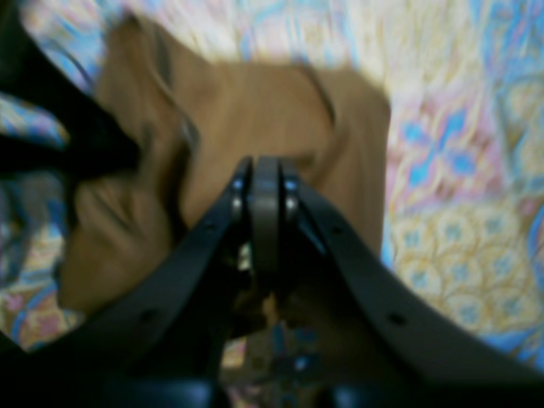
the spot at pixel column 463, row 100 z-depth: 23 centimetres
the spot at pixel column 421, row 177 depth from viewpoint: 22 centimetres
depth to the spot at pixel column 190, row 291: 6 centimetres
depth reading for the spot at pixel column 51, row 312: 22 centimetres
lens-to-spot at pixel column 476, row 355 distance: 5 centimetres
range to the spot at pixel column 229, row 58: 24 centimetres
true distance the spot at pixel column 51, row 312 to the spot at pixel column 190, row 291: 22 centimetres
